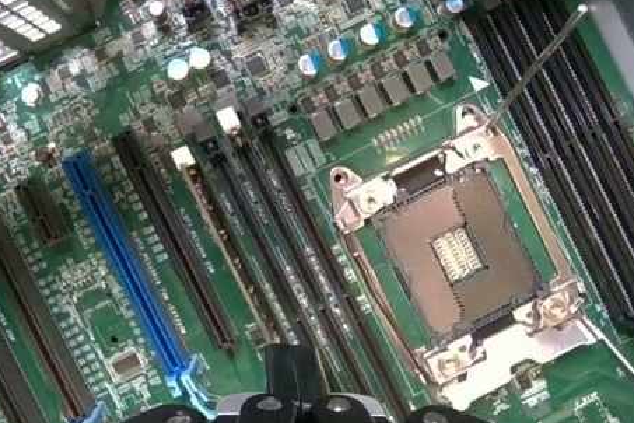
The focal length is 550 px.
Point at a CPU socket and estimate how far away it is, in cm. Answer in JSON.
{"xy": [463, 252], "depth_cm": 21.8}
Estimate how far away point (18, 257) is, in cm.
21.3
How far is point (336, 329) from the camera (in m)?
0.212
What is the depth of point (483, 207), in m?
0.217
